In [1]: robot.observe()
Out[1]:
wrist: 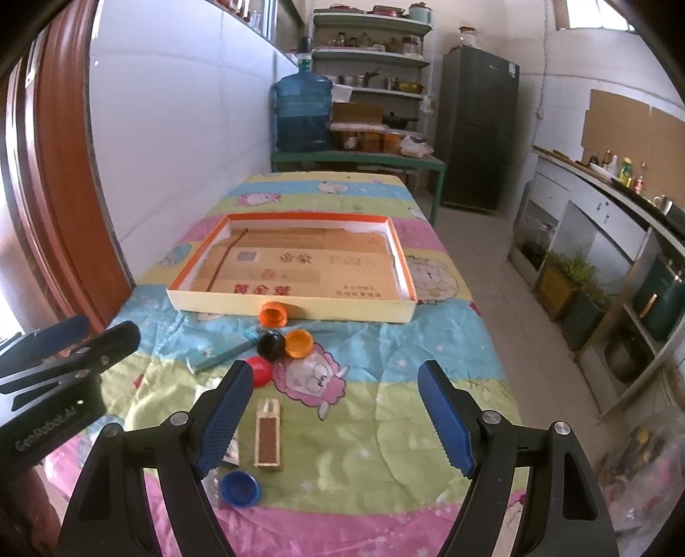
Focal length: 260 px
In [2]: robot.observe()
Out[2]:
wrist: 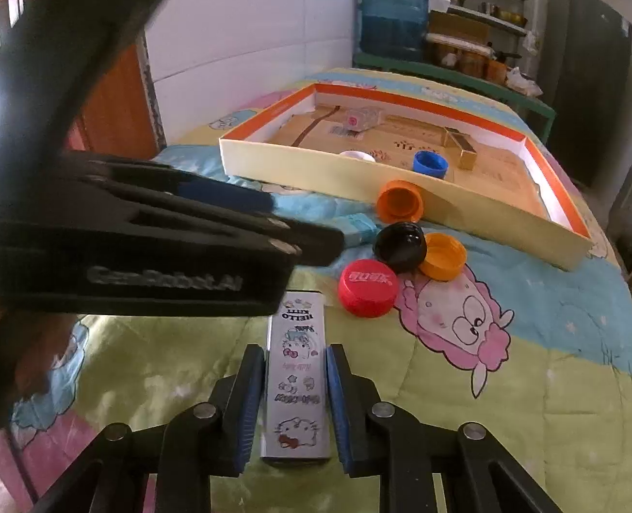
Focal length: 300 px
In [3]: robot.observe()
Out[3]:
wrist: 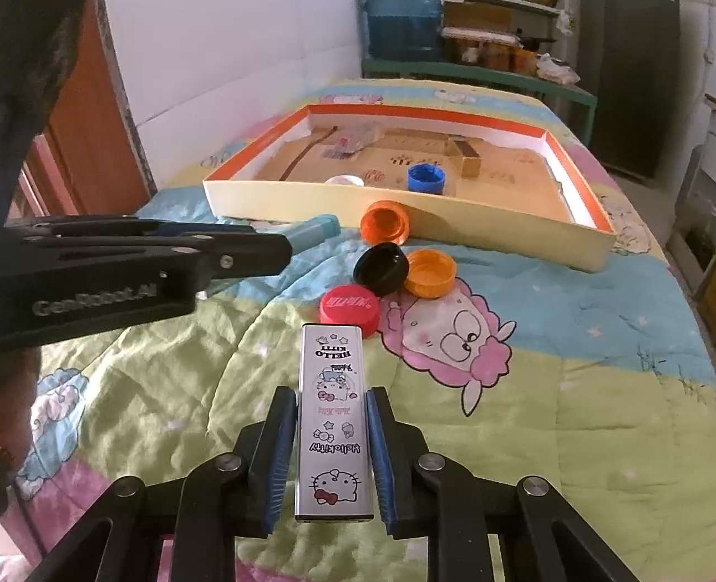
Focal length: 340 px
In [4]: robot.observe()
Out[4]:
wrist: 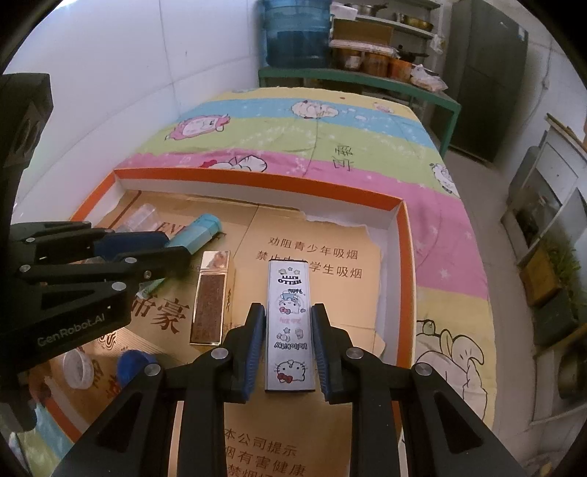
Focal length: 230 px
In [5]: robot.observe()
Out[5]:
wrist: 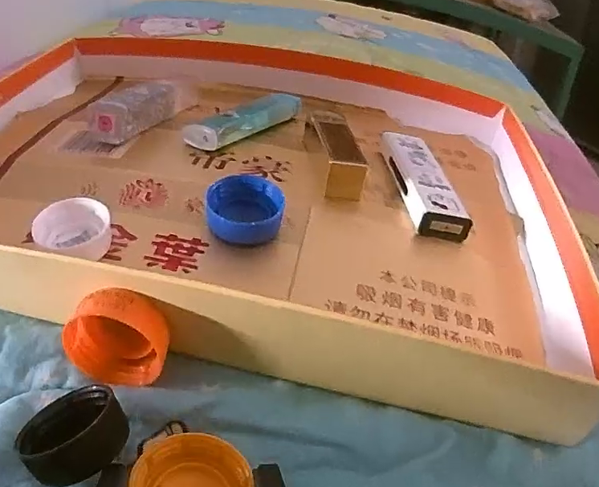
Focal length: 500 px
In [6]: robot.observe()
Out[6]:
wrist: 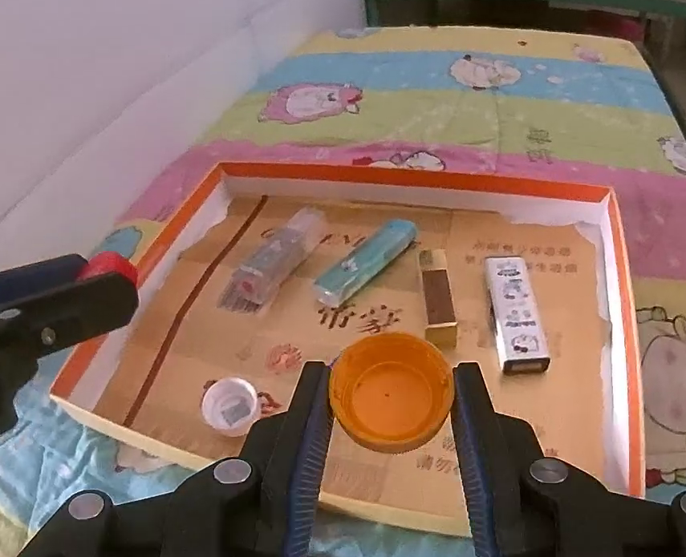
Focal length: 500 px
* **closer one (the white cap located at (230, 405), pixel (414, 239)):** the white cap located at (230, 405)
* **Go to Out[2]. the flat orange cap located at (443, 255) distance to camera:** 16.3 cm
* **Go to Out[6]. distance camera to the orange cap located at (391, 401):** 11.6 cm
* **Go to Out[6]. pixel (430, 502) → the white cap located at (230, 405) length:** 11.5 cm
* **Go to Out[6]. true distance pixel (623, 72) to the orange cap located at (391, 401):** 57.0 cm
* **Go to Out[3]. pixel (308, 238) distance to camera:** 16.7 cm
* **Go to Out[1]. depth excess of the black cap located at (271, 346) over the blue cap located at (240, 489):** 9.7 cm
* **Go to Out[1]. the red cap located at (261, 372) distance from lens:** 22.7 cm
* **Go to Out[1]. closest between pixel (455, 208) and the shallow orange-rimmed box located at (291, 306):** the shallow orange-rimmed box located at (291, 306)
